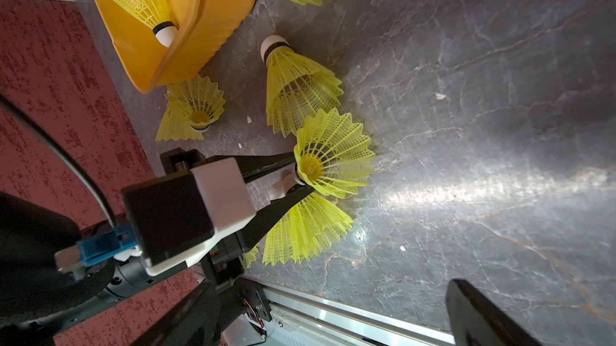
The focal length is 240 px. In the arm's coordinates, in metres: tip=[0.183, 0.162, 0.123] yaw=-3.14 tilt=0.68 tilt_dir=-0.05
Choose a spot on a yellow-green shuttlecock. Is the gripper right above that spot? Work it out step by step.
Yellow-green shuttlecock: pixel (303, 87)
Where the gripper would land: (431, 179)
Error right in the image ≈ -0.105 m
Error up in the image ≈ 0.054 m
Image right, in the arm's axes = (cos(yaw), sin(yaw)) = (cos(-3.14), sin(-3.14)) = (-1.000, -0.002)
Image up, in the arm's axes = (-sin(yaw), cos(yaw)) = (0.002, -1.000)
Move = error right × image right + error up × image up = -0.105 × (-1.000, -0.002) + 0.054 × (0.002, -1.000) = (0.105, -0.054) m
Target = tip + move = (0.183, 0.162) + (0.105, -0.054) = (0.288, 0.108) m
Length of the move = √(0.105² + (-0.054)²) = 0.118 m
Lined up (within 0.02 m)? 0.118 ≥ 0.02, so no
